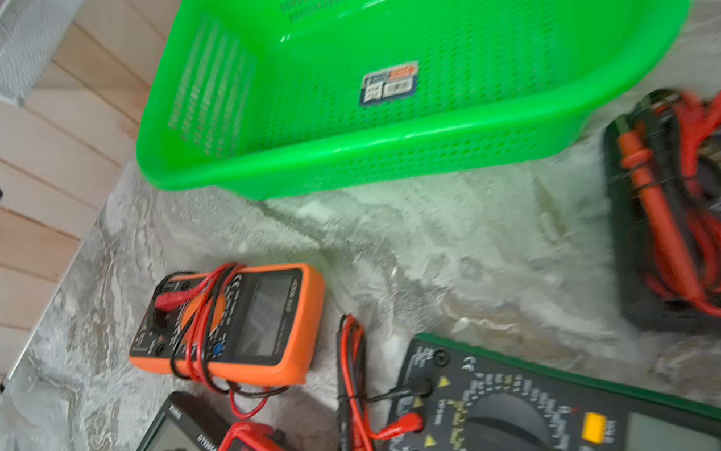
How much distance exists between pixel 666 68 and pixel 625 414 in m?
0.216

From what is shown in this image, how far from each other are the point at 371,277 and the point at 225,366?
12.2 centimetres

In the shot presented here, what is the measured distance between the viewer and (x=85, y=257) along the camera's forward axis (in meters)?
0.489

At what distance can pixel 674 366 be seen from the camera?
19.8 cm

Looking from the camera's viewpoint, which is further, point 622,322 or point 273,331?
point 273,331

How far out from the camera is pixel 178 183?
0.297 metres

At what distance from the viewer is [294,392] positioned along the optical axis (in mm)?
289

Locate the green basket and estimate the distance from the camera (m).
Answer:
(621, 83), 0.175 m

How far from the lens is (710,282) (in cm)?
17.8

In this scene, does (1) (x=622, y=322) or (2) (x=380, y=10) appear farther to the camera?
(2) (x=380, y=10)

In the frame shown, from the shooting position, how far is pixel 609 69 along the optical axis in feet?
0.584

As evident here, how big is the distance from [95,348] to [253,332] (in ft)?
0.866

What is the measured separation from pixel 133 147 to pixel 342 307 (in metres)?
0.465

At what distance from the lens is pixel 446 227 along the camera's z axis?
0.946ft

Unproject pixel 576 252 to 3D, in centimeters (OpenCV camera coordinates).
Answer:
(13.9, 1.7, 24.2)

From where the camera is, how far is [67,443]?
375mm

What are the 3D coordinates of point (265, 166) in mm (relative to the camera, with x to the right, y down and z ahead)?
(-67, -38, 276)

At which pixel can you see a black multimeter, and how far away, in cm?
(696,214), 18.8 cm
